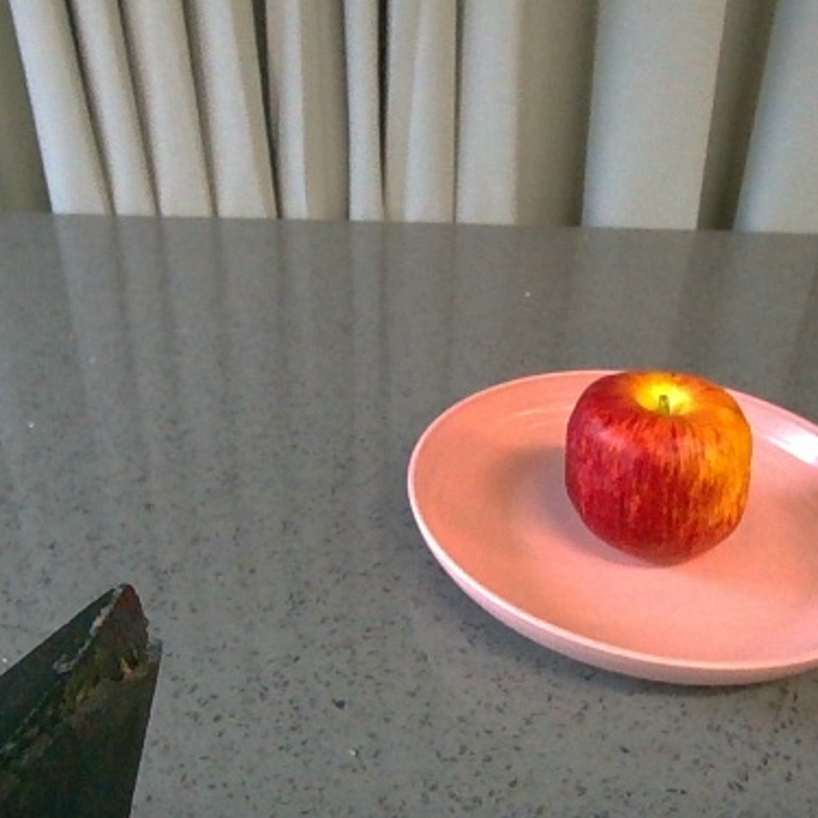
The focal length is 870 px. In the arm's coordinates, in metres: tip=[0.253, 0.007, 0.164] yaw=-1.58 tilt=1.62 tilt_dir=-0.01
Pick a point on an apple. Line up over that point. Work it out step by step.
Apple: pixel (659, 463)
Where the gripper would land: below the picture
Error right in the picture ≈ 0.079 m
Error up in the picture ≈ 0.183 m
Picture right, in the arm's axes = (cos(yaw), sin(yaw)) = (cos(-1.58), sin(-1.58)) = (-0.009, -1.000)
Picture up, in the arm's axes = (-sin(yaw), cos(yaw)) = (1.000, -0.009)
Move = error right × picture right + error up × picture up = 0.079 × (-0.009, -1.000) + 0.183 × (1.000, -0.009) = (0.182, -0.081) m
Goal = tip + move = (0.253, 0.007) + (0.182, -0.081) = (0.435, -0.074) m
Distance to move = √(0.182² + (-0.081)²) = 0.199 m
Lined up before the move (within 0.02 m)? 0.199 ≥ 0.02, so no
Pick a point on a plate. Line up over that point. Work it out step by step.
Plate: pixel (812, 576)
Where the gripper would land: below the picture
Error right in the picture ≈ 0.145 m
Error up in the picture ≈ 0.182 m
Picture right, in the arm's axes = (cos(yaw), sin(yaw)) = (cos(-1.58), sin(-1.58)) = (-0.009, -1.000)
Picture up, in the arm's axes = (-sin(yaw), cos(yaw)) = (1.000, -0.009)
Move = error right × picture right + error up × picture up = 0.145 × (-0.009, -1.000) + 0.182 × (1.000, -0.009) = (0.181, -0.147) m
Goal = tip + move = (0.253, 0.007) + (0.181, -0.147) = (0.434, -0.140) m
Distance to move = √(0.181² + (-0.147)²) = 0.233 m
Lined up before the move (within 0.02 m)? 0.233 ≥ 0.02, so no
